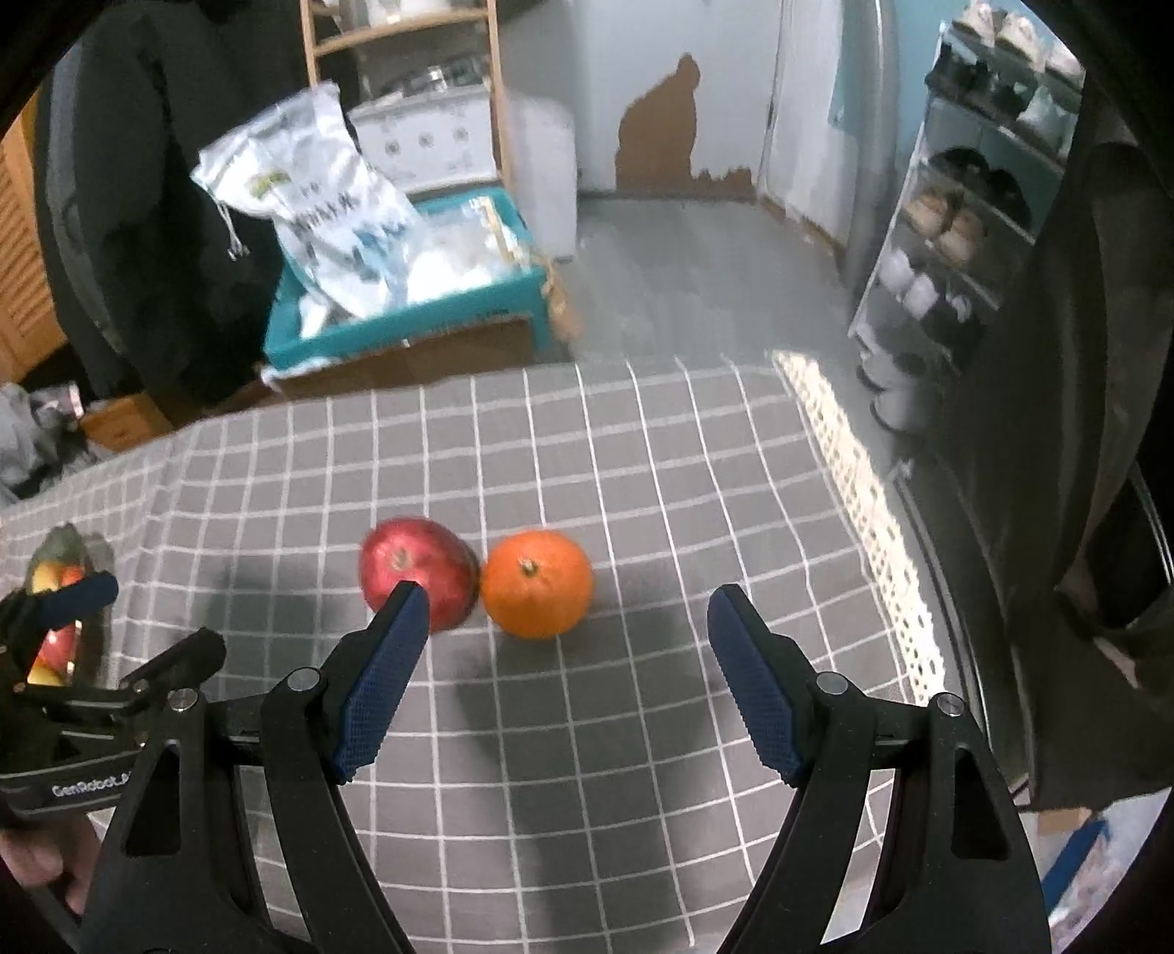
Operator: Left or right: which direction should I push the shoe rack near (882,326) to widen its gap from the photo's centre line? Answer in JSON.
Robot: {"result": "right"}
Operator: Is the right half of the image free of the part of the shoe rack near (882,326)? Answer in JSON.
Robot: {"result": "no"}
